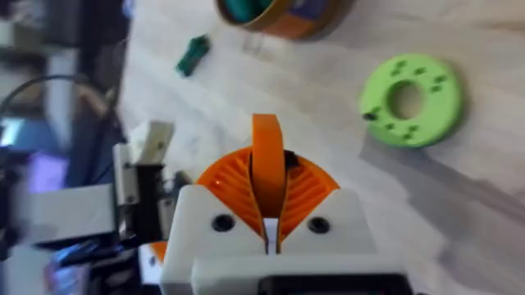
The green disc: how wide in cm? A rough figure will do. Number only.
9
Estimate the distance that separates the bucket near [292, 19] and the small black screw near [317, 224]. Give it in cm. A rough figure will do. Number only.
26
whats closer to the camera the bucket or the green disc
green disc
